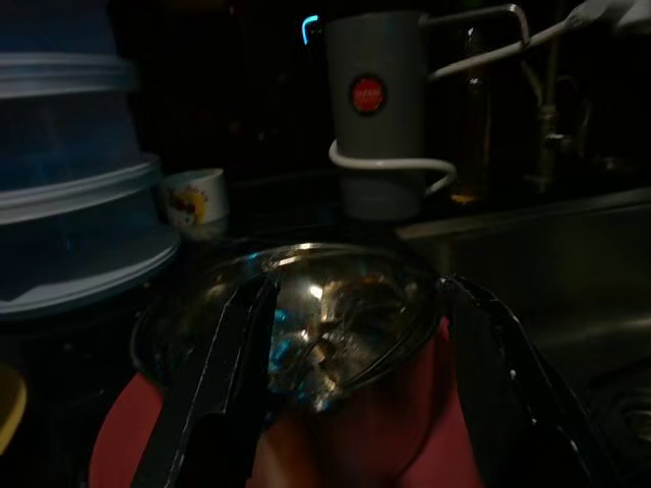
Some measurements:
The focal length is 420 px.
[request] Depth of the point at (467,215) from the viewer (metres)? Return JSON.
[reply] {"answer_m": 0.550}
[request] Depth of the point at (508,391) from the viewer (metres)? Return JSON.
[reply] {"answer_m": 0.071}
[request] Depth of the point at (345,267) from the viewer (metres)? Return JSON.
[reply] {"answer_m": 0.255}
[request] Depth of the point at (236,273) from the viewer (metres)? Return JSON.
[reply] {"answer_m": 0.256}
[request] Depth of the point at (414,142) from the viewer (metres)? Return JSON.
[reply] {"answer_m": 0.507}
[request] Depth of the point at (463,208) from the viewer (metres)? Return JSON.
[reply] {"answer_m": 0.564}
